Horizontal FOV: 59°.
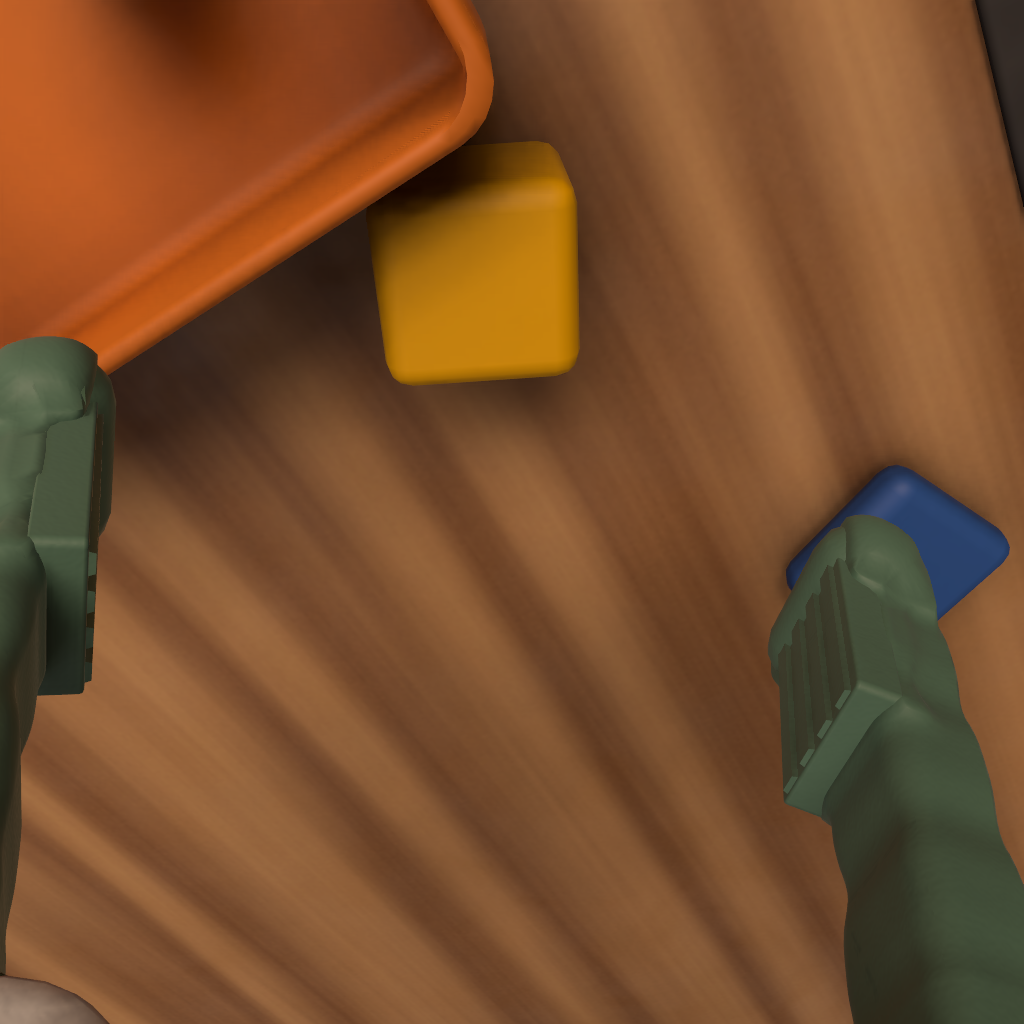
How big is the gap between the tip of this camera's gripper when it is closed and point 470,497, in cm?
10.3

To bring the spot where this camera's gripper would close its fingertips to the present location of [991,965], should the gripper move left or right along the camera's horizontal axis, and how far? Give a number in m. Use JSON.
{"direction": "right", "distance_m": 0.046}

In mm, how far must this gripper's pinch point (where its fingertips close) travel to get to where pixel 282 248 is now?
52

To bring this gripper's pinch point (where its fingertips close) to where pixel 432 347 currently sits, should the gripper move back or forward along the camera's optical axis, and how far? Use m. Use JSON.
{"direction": "forward", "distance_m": 0.036}

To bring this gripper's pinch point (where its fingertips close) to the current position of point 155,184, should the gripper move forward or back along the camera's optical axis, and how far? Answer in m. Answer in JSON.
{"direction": "forward", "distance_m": 0.055}

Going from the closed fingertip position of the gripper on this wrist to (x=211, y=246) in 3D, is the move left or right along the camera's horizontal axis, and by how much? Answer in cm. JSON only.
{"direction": "left", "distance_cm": 5.4}

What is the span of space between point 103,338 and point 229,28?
67 mm

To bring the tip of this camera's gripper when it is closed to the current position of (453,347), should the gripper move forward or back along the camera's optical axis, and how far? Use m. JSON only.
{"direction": "forward", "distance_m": 0.036}

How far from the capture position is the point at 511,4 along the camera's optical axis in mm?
179

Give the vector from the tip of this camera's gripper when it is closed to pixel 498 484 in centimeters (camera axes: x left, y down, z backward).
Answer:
(-0.2, -0.7, -10.1)

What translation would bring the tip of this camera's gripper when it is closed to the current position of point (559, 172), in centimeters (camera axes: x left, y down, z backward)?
(-1.4, -6.2, -2.9)

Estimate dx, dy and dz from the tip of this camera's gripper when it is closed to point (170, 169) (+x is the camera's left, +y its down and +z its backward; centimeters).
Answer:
(6.5, -7.1, -5.3)

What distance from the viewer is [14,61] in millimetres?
177

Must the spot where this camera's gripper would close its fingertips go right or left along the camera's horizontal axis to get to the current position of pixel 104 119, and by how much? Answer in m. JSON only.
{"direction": "left", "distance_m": 0.077}

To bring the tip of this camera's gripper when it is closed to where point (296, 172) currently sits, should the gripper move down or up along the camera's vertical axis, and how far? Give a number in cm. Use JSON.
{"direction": "up", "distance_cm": 7.1}

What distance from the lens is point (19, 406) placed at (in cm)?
10.6

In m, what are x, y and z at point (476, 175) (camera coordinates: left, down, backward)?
(0.006, -0.060, -0.164)

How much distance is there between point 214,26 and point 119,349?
0.234ft

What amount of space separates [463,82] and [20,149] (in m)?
0.10

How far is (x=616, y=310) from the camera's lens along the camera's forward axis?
21.3cm
